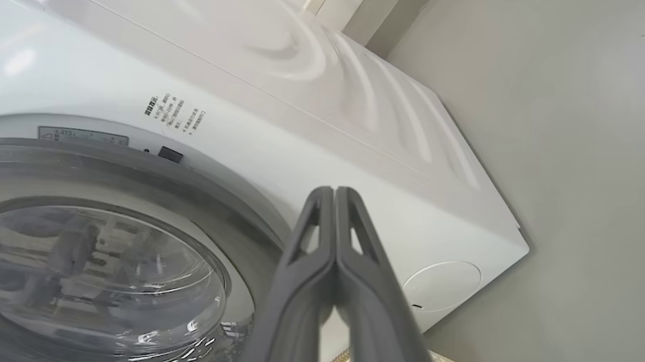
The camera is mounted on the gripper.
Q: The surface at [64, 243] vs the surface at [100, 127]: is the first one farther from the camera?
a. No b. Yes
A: b. Yes
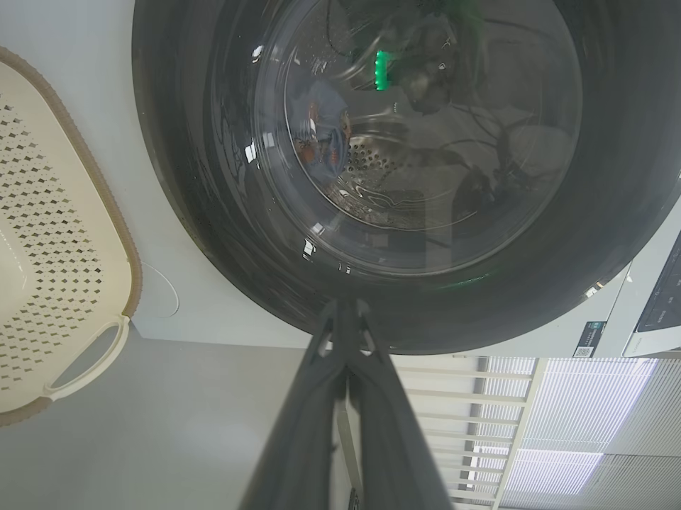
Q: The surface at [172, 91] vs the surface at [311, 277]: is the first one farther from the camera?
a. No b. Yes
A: a. No
